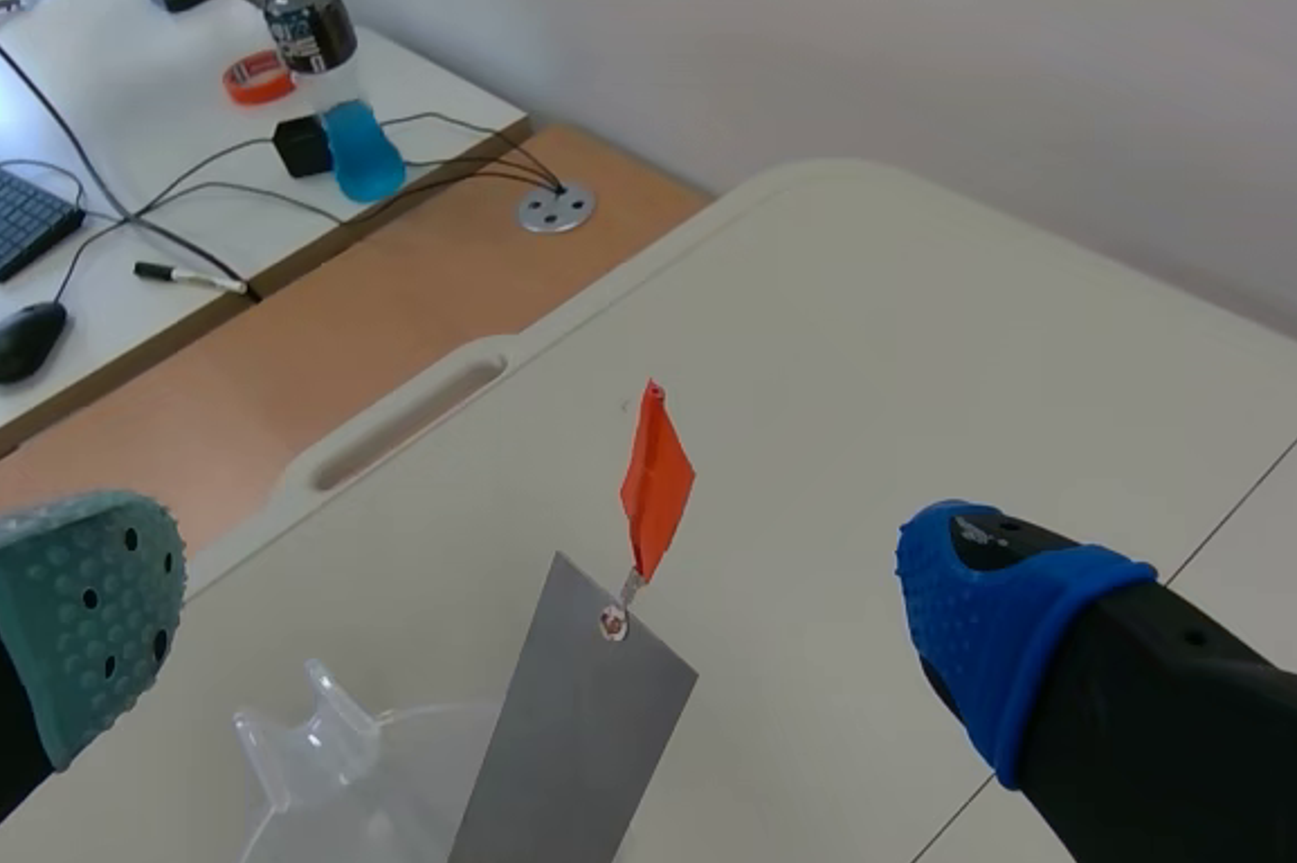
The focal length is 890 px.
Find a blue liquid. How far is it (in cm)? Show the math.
Location: (367, 160)
Edge pixels: (334, 164), (388, 137)
Size in the image = √((388 − 334)² + (164 − 137)²) = 60 px
Physical size ≈ 6.0 cm
Distance from the camera = focal length × physical size / size in the image = 890 × 6.0 / 60 = 89.0 cm
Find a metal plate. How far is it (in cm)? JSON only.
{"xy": [592, 711], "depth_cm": 18.2}
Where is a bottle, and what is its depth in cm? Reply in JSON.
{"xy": [306, 14], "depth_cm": 73.2}
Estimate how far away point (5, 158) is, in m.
1.033
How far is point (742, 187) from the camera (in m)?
0.454
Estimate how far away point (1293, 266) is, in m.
0.463
